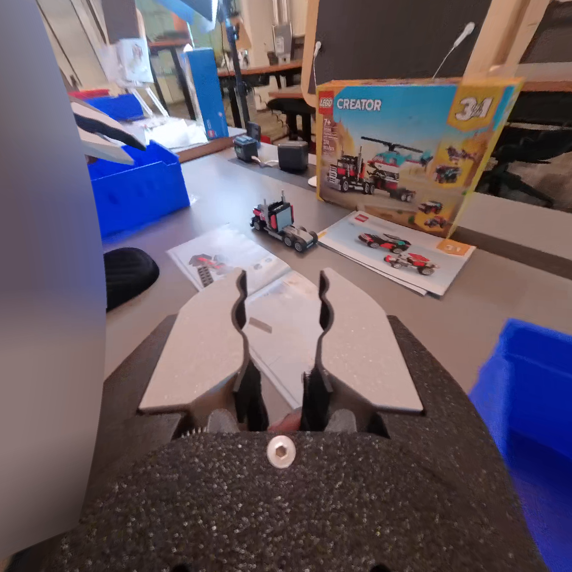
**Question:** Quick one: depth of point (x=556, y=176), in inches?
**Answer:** About 77.8 inches

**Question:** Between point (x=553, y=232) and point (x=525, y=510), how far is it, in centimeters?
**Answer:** About 40.3 centimeters

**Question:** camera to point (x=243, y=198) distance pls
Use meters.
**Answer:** About 0.552 meters

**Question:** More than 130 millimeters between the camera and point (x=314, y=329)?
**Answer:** Yes

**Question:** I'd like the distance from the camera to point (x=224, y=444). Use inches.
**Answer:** About 2.0 inches

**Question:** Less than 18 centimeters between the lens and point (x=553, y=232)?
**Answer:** No

